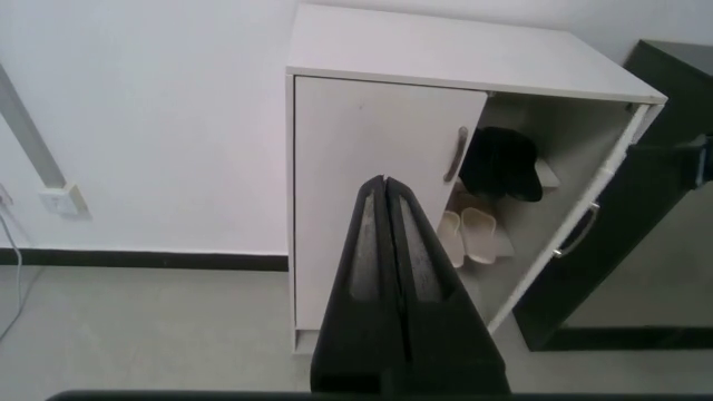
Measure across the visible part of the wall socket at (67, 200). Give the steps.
True span ≈ 8.5 cm
Edges: (45, 205), (82, 197)
Apparent span = √((82 − 45)² + (205 − 197)²) = 38 px
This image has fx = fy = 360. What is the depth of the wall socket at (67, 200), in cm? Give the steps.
Depth = focal length × true span ÷ apparent span = 360 × 8.5 ÷ 38 = 80.5 cm
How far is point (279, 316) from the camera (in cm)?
97.1
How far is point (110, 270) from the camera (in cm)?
100.6
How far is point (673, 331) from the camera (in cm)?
100.2
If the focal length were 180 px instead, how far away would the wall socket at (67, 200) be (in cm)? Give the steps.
Depth = focal length × true span ÷ apparent span = 180 × 8.5 ÷ 38 = 40.3 cm
